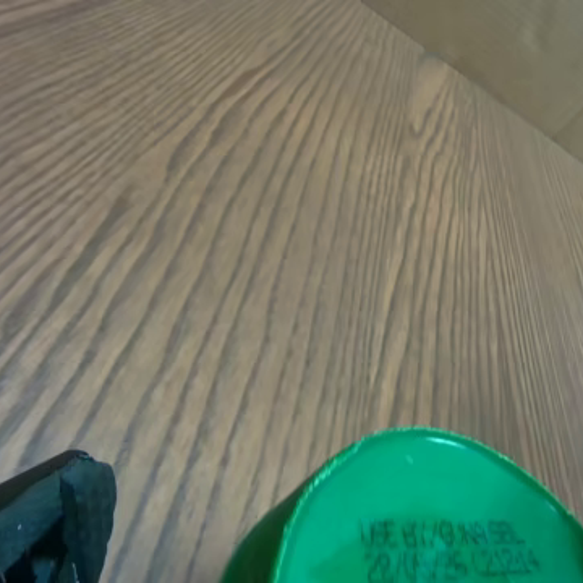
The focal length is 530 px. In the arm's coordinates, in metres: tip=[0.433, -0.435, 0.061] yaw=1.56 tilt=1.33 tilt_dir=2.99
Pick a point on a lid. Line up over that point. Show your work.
Lid: at (418, 522)
Going straight down, the gripper lands at: (357, 478)
Offset right in the image ≈ -0.001 m
Offset up in the image ≈ -0.015 m
Image right, in the arm's axes = (cos(yaw), sin(yaw)) = (cos(1.56), sin(1.56)) = (0.011, 1.000)
Image up, in the arm's axes = (-sin(yaw), cos(yaw)) = (-1.000, 0.011)
Move = offset right × image right + offset up × image up = -0.001 × (0.011, 1.000) + (-0.015) × (-1.000, 0.011) = (0.015, -0.001) m
New position = tip + move = (0.433, -0.435) + (0.015, -0.001) = (0.448, -0.436) m
Length of the move = √(0.015² + (-0.001)²) = 0.015 m
Lined up already (within 0.02 m)? 0.015 < 0.02, so yes
